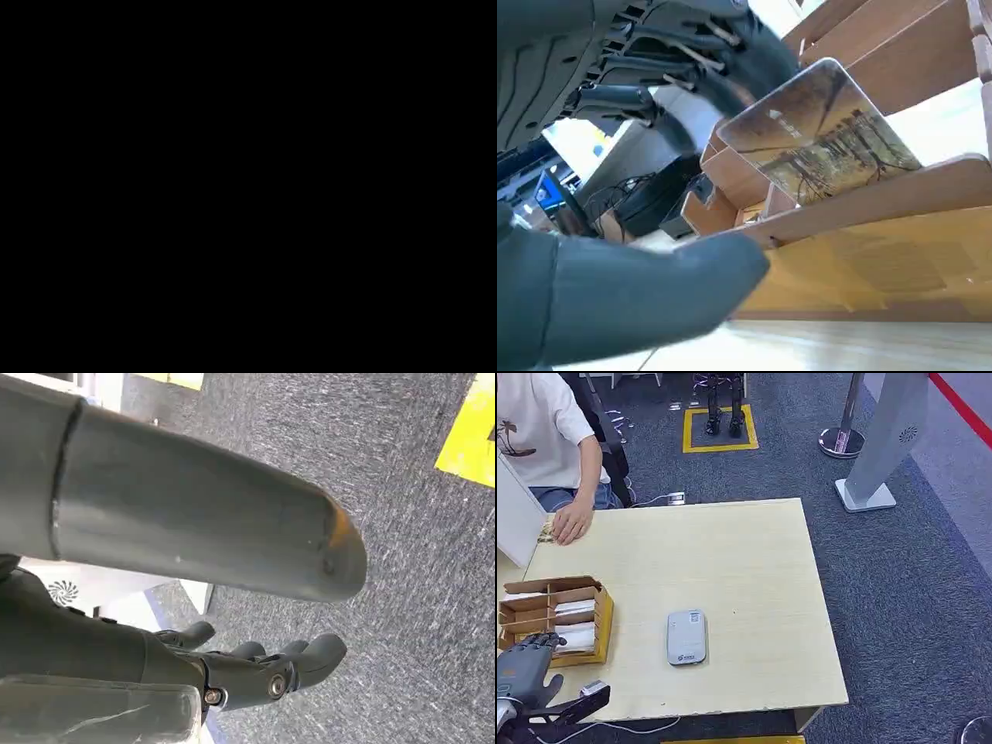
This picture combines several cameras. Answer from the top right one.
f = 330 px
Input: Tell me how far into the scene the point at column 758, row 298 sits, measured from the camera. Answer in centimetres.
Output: about 21.4 centimetres
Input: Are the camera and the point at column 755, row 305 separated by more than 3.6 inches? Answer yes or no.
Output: yes
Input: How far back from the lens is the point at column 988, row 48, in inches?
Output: about 4.7 inches
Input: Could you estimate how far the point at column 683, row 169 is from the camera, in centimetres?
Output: about 79.7 centimetres
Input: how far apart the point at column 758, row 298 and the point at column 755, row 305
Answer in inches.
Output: about 0.5 inches
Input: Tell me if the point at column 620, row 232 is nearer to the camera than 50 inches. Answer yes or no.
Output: yes
